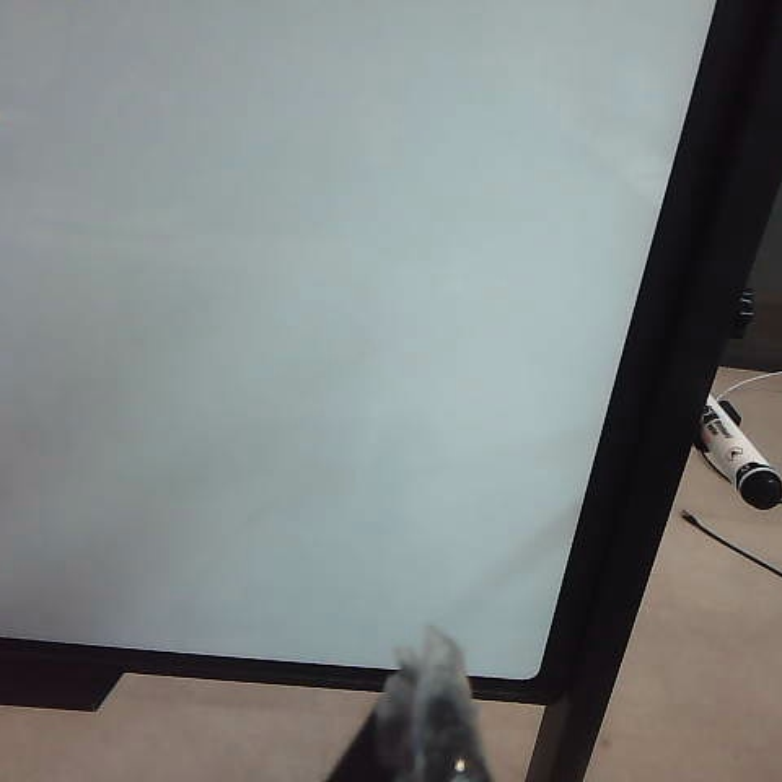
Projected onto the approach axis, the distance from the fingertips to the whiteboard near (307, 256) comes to 20 centimeters.
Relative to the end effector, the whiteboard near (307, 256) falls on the left.
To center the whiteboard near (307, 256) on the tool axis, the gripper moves 7 centimeters to the left and 2 centimeters down.
